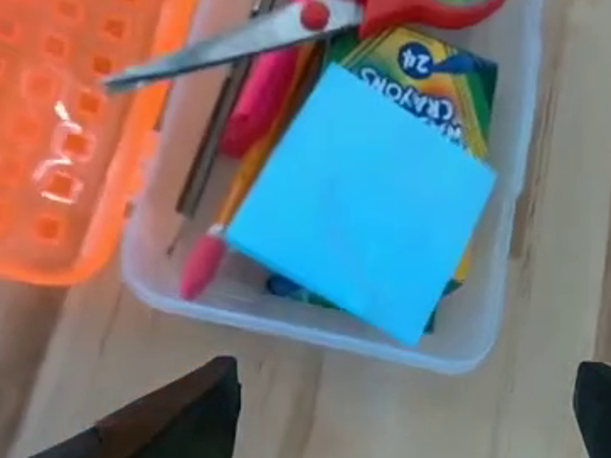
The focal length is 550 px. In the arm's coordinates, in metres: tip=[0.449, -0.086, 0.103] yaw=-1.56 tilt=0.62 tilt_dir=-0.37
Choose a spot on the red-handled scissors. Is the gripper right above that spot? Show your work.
Red-handled scissors: pixel (364, 17)
Where the gripper would land: (323, 402)
Gap right in the image: about 0.006 m
Gap up in the image: about 0.143 m
Image right, in the arm's axes = (cos(yaw), sin(yaw)) = (cos(-1.56), sin(-1.56)) = (0.011, -1.000)
Image up, in the arm's axes = (-sin(yaw), cos(yaw)) = (1.000, 0.011)
Move = gap right * image right + gap up * image up = 0.006 * (0.011, -1.000) + 0.143 * (1.000, 0.011) = (0.143, -0.004) m
New position = tip + move = (0.449, -0.086) + (0.143, -0.004) = (0.592, -0.090) m
Distance to move = sqrt(0.143^2 + (-0.004)^2) = 0.143 m
Lined up (within 0.02 m)? 0.143 >= 0.02, so no
